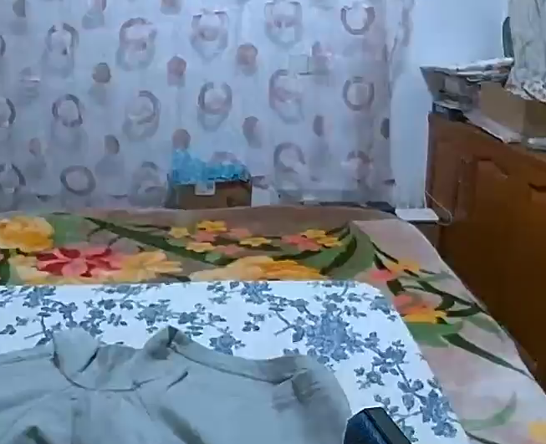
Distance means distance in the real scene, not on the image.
Between the spot at 329,298 and the spot at 336,14, the distance is 1.90 metres.
The direct distance between the spot at 84,120 and the spot at 270,164 works out to 0.79 metres.
Checking the spot at 329,298 against the spot at 336,14, the farther from the camera turns out to be the spot at 336,14.
The spot at 270,164 sits 2.17 metres from the camera.
The spot at 114,10 is at a depth of 1.94 metres.
From where the picture was taken, the spot at 355,229 is about 1.40 metres away.
In this image, the depth of the spot at 544,76 is roughly 1.81 metres.
